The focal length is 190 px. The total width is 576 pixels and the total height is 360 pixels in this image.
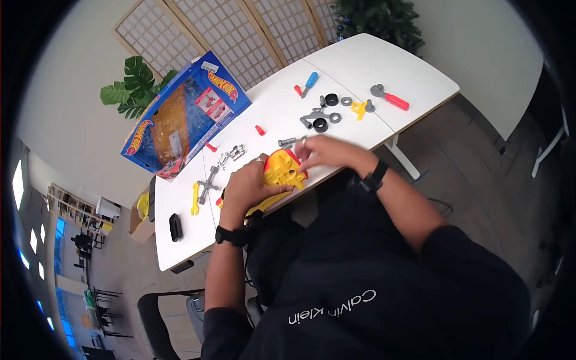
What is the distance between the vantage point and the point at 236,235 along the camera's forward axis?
34.5cm

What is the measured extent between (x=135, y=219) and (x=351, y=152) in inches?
88.19

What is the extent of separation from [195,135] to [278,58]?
3.101 ft

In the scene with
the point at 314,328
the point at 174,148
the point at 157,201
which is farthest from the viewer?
the point at 157,201

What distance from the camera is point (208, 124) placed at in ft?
2.41

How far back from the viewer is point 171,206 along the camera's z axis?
661 mm

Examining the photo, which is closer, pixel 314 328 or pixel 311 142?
pixel 314 328

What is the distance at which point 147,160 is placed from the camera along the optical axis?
23.88 inches

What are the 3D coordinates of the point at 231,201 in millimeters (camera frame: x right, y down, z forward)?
(-122, 37, 354)

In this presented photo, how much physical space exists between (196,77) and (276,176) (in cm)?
47.2

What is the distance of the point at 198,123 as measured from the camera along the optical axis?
0.69 metres

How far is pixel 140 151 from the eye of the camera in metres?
0.57

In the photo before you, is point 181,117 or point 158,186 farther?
point 158,186

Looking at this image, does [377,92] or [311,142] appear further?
[377,92]

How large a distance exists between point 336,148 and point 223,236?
286 mm

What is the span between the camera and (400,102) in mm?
432

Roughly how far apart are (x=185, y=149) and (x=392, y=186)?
0.83m

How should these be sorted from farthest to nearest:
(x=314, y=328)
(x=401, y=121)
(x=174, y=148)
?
(x=174, y=148) > (x=401, y=121) > (x=314, y=328)

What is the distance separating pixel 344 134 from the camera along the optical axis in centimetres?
49.5

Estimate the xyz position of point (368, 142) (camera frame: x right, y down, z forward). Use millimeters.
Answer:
(208, -112, 471)

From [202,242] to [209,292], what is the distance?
0.893 feet

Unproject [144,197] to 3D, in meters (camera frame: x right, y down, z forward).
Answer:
(-1.497, 0.142, 1.406)

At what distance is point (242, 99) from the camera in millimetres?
674
